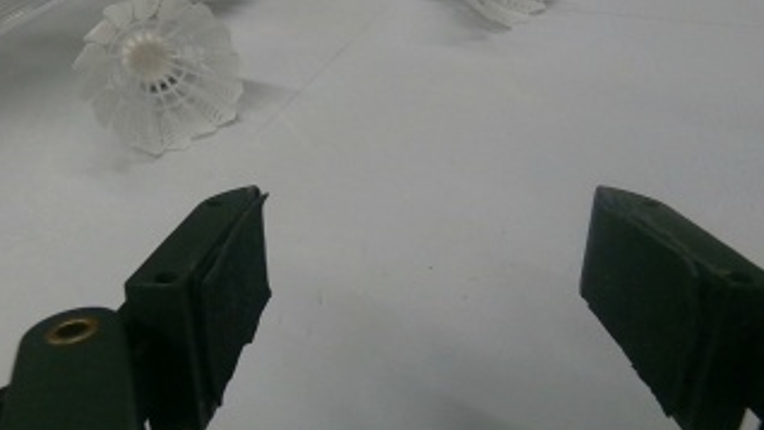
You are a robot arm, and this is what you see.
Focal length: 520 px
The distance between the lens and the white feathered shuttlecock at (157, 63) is 21.3 centimetres.
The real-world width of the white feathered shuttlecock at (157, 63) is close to 6.1 centimetres.
